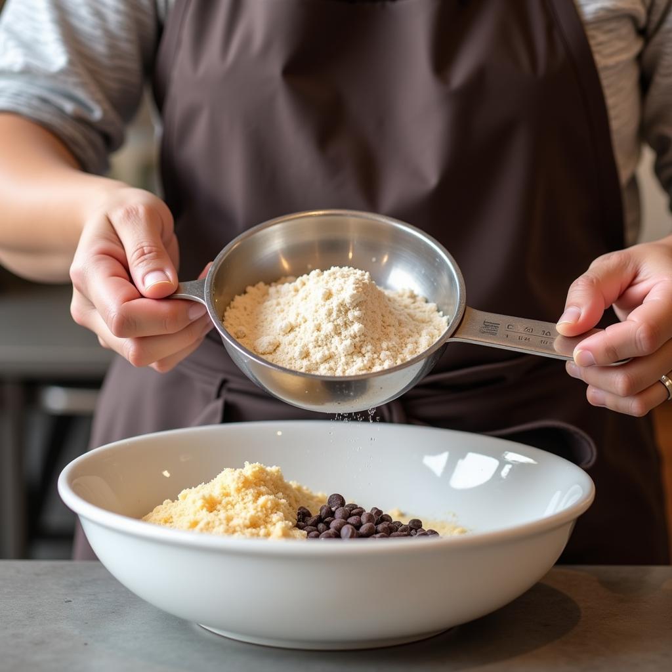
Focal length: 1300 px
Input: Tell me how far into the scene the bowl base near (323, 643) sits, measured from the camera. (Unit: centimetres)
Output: 71.5 cm
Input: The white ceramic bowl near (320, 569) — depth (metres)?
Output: 0.669 m
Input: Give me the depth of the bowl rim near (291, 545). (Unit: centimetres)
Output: 66.1 cm
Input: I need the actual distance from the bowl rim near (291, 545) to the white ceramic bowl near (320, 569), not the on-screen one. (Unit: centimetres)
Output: 2.1 cm
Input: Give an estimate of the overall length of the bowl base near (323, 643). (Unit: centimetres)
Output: 13.7 cm
